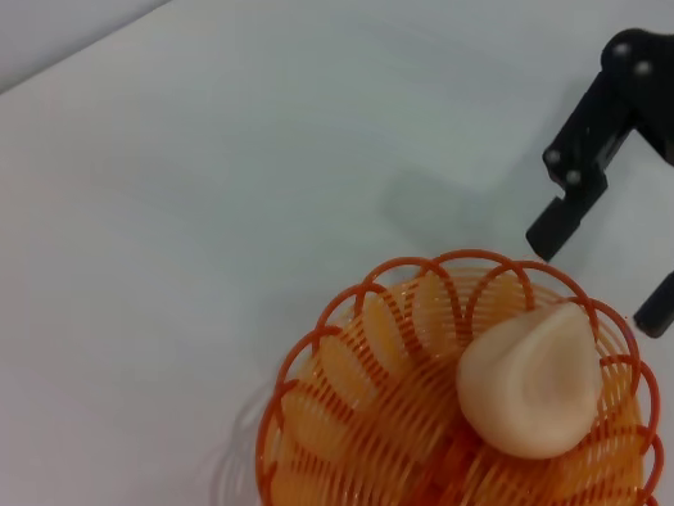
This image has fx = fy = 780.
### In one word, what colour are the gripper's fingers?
Black

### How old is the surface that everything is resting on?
I can't tell its age from a photo.

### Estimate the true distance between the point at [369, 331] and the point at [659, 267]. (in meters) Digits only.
0.199

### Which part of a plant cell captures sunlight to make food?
The chloroplast

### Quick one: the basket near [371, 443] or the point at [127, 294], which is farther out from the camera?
point at [127, 294]

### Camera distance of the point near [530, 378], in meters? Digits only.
0.284

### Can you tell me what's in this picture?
A woven orange basket with a looped rim sits on a plain whitish surface, holding a pale, rounded object with a pointed end.

